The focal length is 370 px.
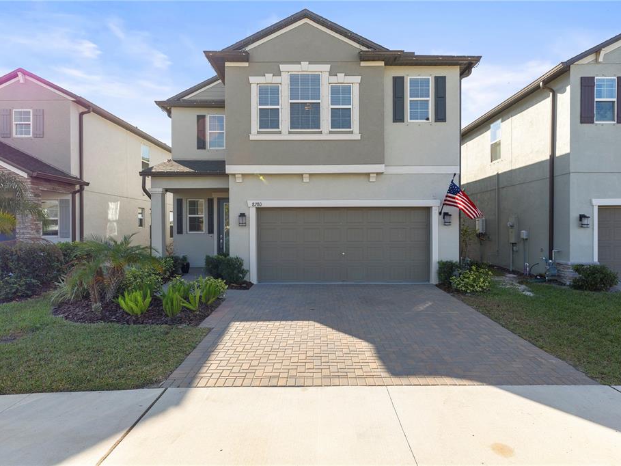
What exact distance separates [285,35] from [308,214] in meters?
5.35

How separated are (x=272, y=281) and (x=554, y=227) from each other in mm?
9031

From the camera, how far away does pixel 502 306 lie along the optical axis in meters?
8.44

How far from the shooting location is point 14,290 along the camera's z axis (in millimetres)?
8958

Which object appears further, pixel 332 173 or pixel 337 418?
pixel 332 173

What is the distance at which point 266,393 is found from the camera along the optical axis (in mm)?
4359

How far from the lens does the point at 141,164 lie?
63.3 ft

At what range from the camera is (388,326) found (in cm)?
700

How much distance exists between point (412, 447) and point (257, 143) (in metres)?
9.45

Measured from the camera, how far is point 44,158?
14.4 meters

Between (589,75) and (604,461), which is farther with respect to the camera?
(589,75)

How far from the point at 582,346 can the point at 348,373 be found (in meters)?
3.83

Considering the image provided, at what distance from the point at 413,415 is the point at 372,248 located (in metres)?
8.02

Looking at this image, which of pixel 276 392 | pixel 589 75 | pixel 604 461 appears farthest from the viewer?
pixel 589 75

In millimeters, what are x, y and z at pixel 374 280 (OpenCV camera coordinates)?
(1992, 1487, 11661)

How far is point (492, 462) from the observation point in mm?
3098

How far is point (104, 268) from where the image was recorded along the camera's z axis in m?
7.85

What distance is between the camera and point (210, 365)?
5.18m

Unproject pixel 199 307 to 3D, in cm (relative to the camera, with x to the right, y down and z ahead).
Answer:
(-239, 159, 805)

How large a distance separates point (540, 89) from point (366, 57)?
604 cm

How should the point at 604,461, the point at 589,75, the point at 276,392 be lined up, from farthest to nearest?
the point at 589,75
the point at 276,392
the point at 604,461

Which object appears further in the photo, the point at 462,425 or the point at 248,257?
the point at 248,257

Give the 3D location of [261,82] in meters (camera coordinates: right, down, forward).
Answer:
(-1.46, -4.47, 11.10)
